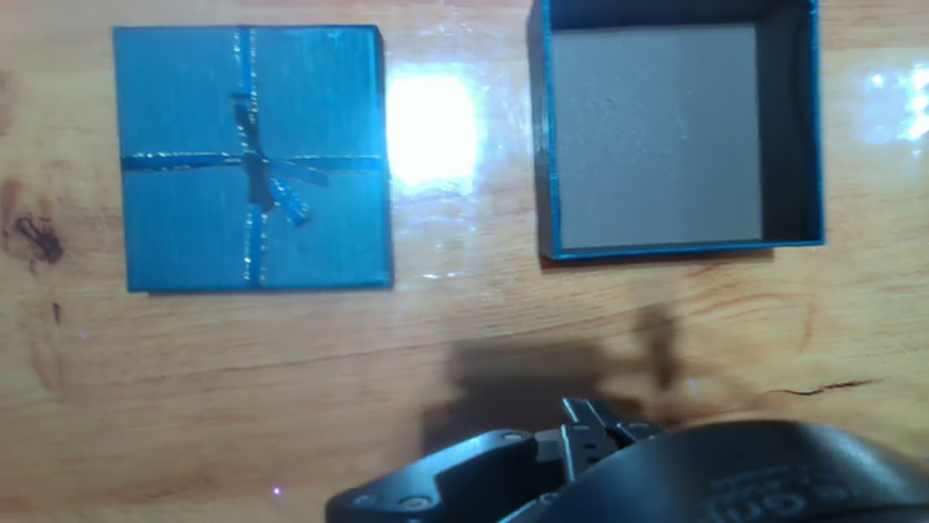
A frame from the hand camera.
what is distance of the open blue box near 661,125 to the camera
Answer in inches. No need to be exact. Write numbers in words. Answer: sixteen inches
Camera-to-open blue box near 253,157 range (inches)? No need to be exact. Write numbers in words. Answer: fifteen inches
